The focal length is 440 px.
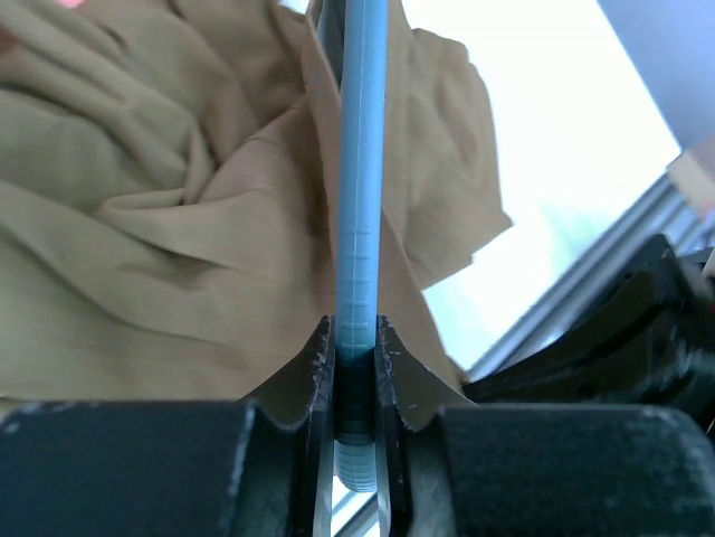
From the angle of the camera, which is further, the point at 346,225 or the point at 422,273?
the point at 422,273

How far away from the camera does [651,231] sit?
1.652 ft

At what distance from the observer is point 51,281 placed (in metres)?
0.239

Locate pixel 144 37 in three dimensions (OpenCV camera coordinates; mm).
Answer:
(-140, -151, 279)

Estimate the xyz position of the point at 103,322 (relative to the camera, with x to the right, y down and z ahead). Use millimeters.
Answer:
(-145, 29, 244)

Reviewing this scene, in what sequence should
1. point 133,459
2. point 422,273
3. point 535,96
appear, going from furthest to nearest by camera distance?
point 535,96, point 422,273, point 133,459

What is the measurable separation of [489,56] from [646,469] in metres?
0.486

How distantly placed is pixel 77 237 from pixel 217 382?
114 mm

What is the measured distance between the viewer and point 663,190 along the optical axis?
53.9 centimetres

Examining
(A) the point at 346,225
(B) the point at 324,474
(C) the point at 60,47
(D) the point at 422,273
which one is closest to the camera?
(B) the point at 324,474

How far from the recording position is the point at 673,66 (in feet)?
1.894

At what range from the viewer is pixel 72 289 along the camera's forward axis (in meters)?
0.241

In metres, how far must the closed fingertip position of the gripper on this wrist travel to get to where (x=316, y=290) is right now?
0.161

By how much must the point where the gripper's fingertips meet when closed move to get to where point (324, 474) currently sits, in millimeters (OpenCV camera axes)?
(-5, 20, -69)

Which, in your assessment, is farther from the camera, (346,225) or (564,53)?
(564,53)

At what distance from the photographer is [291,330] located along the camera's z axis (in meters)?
0.292

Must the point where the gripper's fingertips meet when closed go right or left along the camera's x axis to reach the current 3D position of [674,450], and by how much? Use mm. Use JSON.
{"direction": "right", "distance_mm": 25}

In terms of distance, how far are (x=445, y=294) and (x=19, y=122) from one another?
1.011ft

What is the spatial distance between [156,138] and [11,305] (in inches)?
5.02

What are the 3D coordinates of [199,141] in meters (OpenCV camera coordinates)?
(-0.111, -0.089, 0.297)

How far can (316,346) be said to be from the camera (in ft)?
0.370

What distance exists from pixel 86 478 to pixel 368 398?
9.1 centimetres

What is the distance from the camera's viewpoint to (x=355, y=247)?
0.367 ft

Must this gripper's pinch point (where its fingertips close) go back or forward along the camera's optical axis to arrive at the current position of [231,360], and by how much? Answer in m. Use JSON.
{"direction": "forward", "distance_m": 0.119}

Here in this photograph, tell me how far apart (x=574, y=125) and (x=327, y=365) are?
48.9 centimetres

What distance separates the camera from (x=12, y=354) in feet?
0.749

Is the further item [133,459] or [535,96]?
[535,96]
